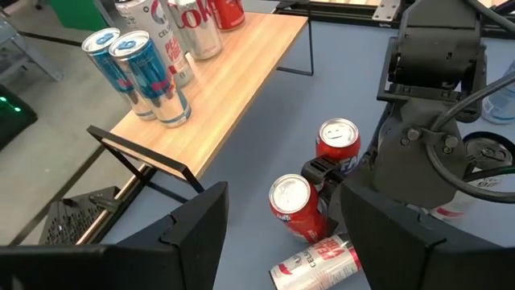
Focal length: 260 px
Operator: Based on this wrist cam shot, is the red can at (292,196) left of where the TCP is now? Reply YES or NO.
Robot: NO.
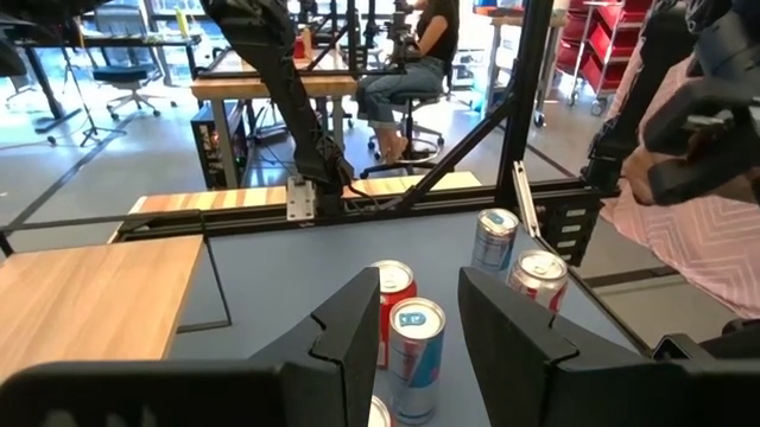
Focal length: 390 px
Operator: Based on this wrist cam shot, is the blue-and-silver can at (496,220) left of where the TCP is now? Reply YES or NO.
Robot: NO.
